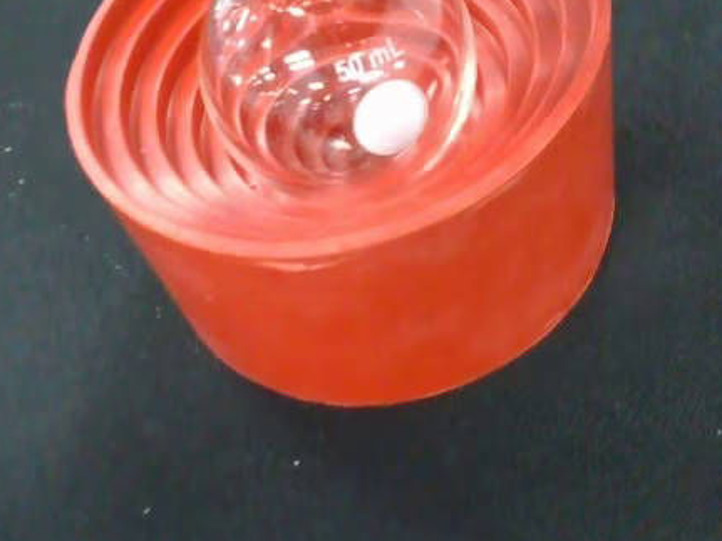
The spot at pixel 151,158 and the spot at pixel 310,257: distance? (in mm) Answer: about 46 mm
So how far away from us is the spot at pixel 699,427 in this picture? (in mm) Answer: about 173 mm
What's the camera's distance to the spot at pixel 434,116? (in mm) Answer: about 165 mm
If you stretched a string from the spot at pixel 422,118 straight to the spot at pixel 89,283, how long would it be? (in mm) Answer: about 92 mm
